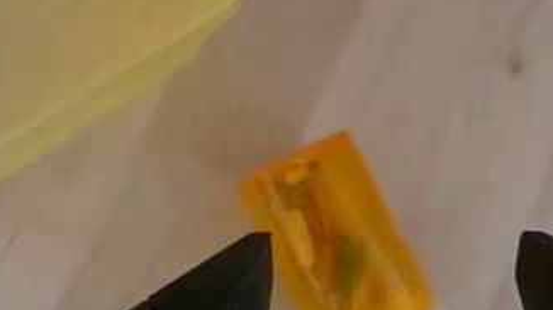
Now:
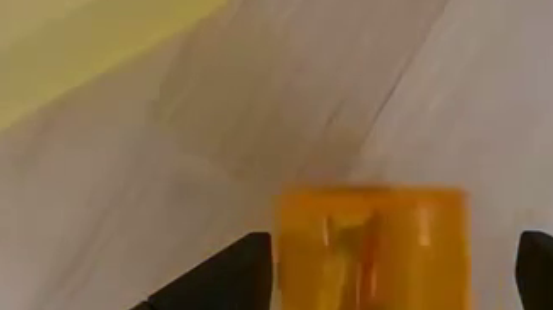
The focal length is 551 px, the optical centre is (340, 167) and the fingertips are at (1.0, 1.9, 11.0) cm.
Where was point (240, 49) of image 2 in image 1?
[205, 85]
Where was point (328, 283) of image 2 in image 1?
[296, 232]
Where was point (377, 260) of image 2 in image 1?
[319, 200]
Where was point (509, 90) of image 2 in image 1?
[395, 97]
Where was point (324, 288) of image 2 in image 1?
[295, 236]
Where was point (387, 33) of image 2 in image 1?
[307, 63]
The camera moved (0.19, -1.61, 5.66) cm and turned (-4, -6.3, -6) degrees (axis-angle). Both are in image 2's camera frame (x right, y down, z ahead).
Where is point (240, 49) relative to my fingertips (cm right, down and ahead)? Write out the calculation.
Match in image 1: (205, 85)
Lens distortion: small
Corrected for the turn = (205, 85) rotated by (4, 6.3, 6) degrees = (277, 37)
Shift in x = 277 - 240 = 37 px
Pixels from centre = 277 - 340 = -63 px
Depth = (focal length * move right - pixels from centre * move ahead) / shift = (551 * 0.19 - (-63) * 5.66) / 37 = (104.69 - (-356.58)) / 37 = 461.27 / 37 = 12.5 cm
Right of the camera = (x - centre x) * depth / focal length = (240 - 340) * 12.5 / 551 = -2.3 cm
Down from the camera = (y - centre y) * depth / focal length = (49 - 167) * 12.5 / 551 = -2.7 cm
Offset = (right, down, depth) - fingertips = (-2.3, -2.7, 12.5) - (1.0, 1.9, 11.0) = (-3.3, -4.6, 1.5) cm
Between the fingers? no
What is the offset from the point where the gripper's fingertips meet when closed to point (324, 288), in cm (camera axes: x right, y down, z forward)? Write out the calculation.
Match in image 1: (295, 236)
Lens distortion: small
Corrected for the turn = (295, 236) rotated by (4, 6.3, 6) degrees = (351, 195)
Shift in y = 195 - 288 = -93 px
Pixels from centre = 195 - 167 = 28 px
Depth = (focal length * move down - pixels from centre * move ahead) / shift = (551 * (-1.61) - 28 * 5.66) / (-93) = (-887.11 - 158.48) / (-93) = -1045.59 / (-93) = 11.2 cm
Right of the camera = (x - centre x) * depth / focal length = (324 - 340) * 11.2 / 551 = -0.3 cm
Down from the camera = (y - centre y) * depth / focal length = (288 - 167) * 11.2 / 551 = 2.5 cm
Offset = (right, down, depth) - fingertips = (-0.3, 2.5, 11.2) - (1.0, 1.9, 11.0) = (-1.3, 0.6, 0.2) cm
Between the fingers? yes
